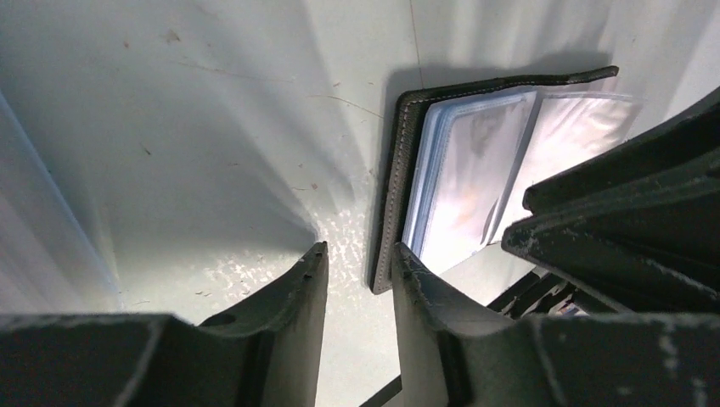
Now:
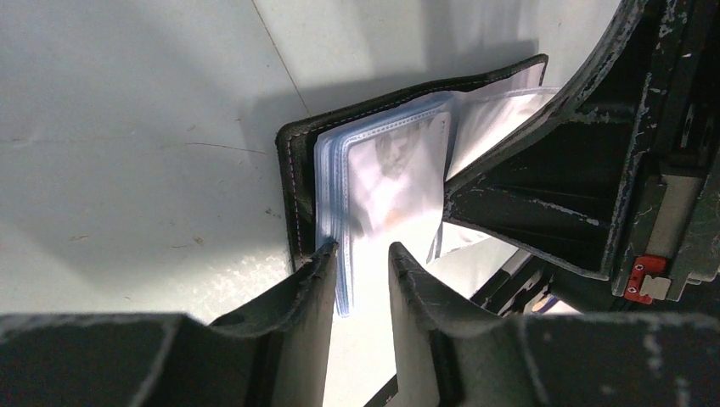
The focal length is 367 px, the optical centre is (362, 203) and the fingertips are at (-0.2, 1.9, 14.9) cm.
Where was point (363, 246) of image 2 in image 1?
[439, 218]
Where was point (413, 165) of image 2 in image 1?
[494, 146]
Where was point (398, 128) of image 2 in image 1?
[491, 109]
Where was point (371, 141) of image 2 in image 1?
[471, 116]
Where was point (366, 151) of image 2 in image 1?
[465, 125]
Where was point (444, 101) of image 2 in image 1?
[528, 92]
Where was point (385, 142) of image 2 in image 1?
[480, 120]
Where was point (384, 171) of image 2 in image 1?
[473, 147]
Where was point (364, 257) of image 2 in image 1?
[437, 229]
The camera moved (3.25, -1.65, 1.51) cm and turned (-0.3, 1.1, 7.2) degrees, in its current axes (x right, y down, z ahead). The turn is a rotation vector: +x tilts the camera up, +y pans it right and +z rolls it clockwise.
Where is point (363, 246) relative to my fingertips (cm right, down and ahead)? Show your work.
Same point in image 1: (439, 218)
Lens distortion: small
Without the rotation = (439, 218) rotated by (0.3, -1.1, -7.2) degrees = (433, 207)
Parallax in x = 433 - 363 = 70 px
Pixels from centre = 433 - 362 = 71 px
Depth = (focal length * move right - pixels from centre * move ahead) / parallax = (367 * 3.25 - 71 * 1.51) / 70 = (1192.75 - 107.21) / 70 = 1085.54 / 70 = 15.5 cm
Right of the camera = (x - centre x) * depth / focal length = (363 - 362) * 15.5 / 367 = 0.0 cm
Down from the camera = (y - centre y) * depth / focal length = (246 - 203) * 15.5 / 367 = 1.8 cm
From the fingertips = (right, down, depth) - fingertips = (0.0, 1.8, 15.5) - (-0.2, 1.9, 14.9) = (0.2, -0.1, 0.6) cm
Would closing now pinch that exact spot? yes
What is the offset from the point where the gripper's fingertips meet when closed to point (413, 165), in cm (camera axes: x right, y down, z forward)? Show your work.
Same point in image 1: (494, 146)
Lens distortion: small
Without the rotation = (494, 146) rotated by (0.3, -1.1, -7.2) degrees = (478, 129)
Parallax in x = 478 - 413 = 65 px
Pixels from centre = 478 - 362 = 116 px
Depth = (focal length * move right - pixels from centre * move ahead) / parallax = (367 * 3.25 - 116 * 1.51) / 65 = (1192.75 - 175.16) / 65 = 1017.59 / 65 = 15.7 cm
Right of the camera = (x - centre x) * depth / focal length = (413 - 362) * 15.7 / 367 = 2.2 cm
Down from the camera = (y - centre y) * depth / focal length = (165 - 203) * 15.7 / 367 = -1.6 cm
From the fingertips = (right, down, depth) - fingertips = (2.2, -1.6, 15.7) - (-0.2, 1.9, 14.9) = (2.4, -3.5, 0.8) cm
Would closing now pinch that exact spot? no
